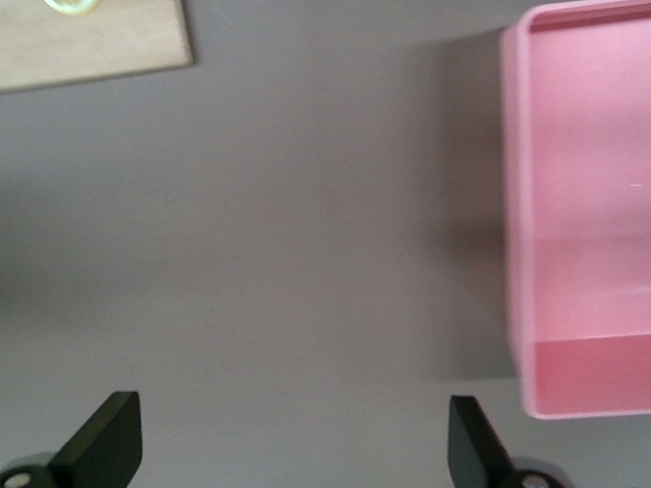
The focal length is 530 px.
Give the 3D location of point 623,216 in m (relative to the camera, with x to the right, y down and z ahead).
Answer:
(0.272, -0.025, 0.471)

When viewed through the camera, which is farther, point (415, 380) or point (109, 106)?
point (415, 380)

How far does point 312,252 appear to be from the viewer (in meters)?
0.514

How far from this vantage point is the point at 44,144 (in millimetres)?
498

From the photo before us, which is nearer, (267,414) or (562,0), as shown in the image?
(562,0)

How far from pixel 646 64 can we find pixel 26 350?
26.61 inches

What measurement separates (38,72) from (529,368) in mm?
492

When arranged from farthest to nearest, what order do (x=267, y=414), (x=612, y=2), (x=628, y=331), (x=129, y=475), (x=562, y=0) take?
(x=267, y=414)
(x=628, y=331)
(x=562, y=0)
(x=612, y=2)
(x=129, y=475)

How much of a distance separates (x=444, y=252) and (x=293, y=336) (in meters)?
0.177

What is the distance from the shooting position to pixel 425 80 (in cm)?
44.5

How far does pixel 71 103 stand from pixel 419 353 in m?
0.416

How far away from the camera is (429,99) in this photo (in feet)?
1.479

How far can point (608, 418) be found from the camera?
1.812 feet

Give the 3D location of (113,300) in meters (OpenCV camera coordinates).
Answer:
(-0.222, 0.058, 0.555)

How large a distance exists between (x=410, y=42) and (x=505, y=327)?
28.9 cm

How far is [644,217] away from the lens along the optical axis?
47.0 cm

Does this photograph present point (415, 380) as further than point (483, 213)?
Yes

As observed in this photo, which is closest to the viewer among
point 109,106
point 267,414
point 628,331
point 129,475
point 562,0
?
point 129,475

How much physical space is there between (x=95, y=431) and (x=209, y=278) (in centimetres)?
41.1

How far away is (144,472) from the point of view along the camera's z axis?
0.637 metres

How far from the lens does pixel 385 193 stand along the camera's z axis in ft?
1.593

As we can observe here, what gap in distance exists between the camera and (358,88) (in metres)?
0.453

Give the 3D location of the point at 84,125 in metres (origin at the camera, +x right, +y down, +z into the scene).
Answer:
(-0.225, -0.111, 0.488)
